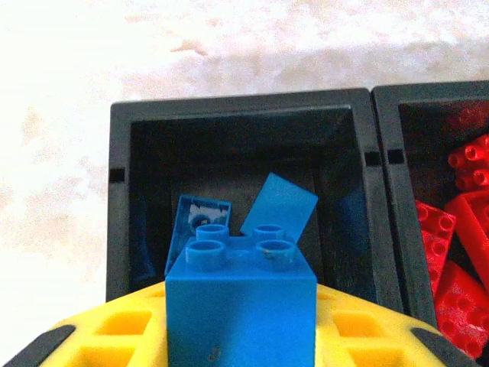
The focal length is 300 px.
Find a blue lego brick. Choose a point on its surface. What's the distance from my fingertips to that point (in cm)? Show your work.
Where the fingertips would meet: at (242, 295), depth: about 9.4 cm
Blue lego brick: at (283, 204), depth: about 17.3 cm
Ahead = object depth - fingertip depth = 17.3 - 9.4 = 7.9 cm
Right of the fingertips: about 2.4 cm
Down from the fingertips: about -2.4 cm
Straight-line distance = sqrt(ahead^2 + right^2 + down^2) = sqrt(7.9^2 + 2.4^2 + (-2.4)^2) = 8.6 cm
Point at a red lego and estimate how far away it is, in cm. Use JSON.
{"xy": [461, 300], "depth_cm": 17.2}
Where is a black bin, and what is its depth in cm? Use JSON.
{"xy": [215, 148], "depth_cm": 17.8}
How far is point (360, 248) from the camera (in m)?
0.138
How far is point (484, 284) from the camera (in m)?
0.177
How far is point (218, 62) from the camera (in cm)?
23.0
